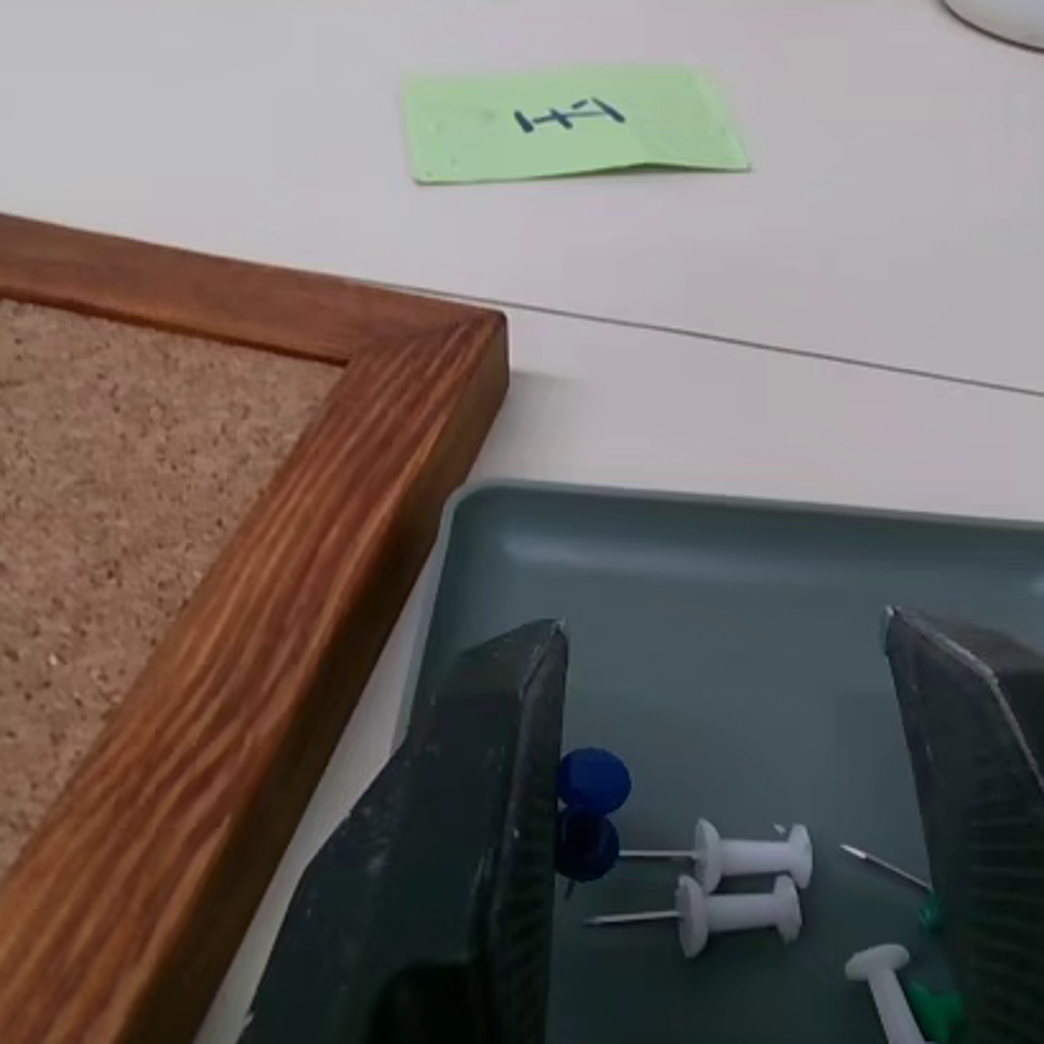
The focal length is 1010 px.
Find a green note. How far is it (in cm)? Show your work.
Location: (584, 120)
Endpoints: (407, 130), (727, 116)
Span in pixels = sqrt((727 - 407)**2 + (130 - 116)**2) = 320 px
Actual span ~ 7.8 cm
Depth = focal length * actual span / span in pixels = 1010 * 7.8 / 320 = 24.6 cm
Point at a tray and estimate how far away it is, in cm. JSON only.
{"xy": [772, 581], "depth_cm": 14.2}
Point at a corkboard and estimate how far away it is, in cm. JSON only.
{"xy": [47, 472], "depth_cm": 13.1}
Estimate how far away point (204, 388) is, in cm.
14.5
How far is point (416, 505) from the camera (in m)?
0.135
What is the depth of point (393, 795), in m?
0.069
